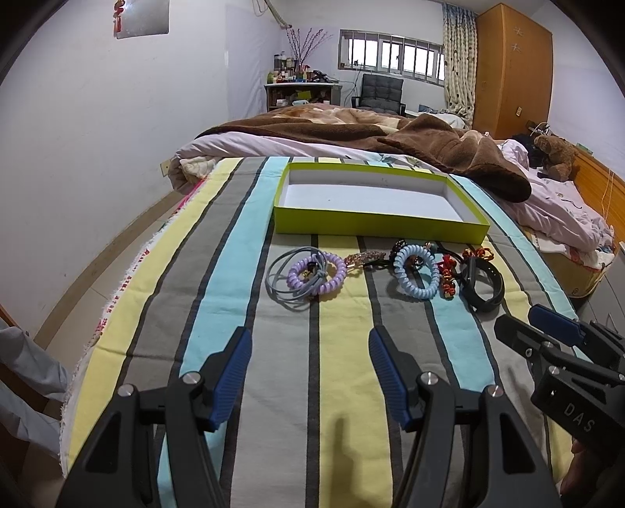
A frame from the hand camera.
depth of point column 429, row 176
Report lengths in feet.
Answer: 1ft
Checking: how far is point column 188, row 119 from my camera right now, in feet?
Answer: 4ft
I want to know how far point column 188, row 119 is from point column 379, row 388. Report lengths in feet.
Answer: 6ft
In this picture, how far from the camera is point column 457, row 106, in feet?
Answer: 6ft
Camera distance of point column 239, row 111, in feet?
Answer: 6ft
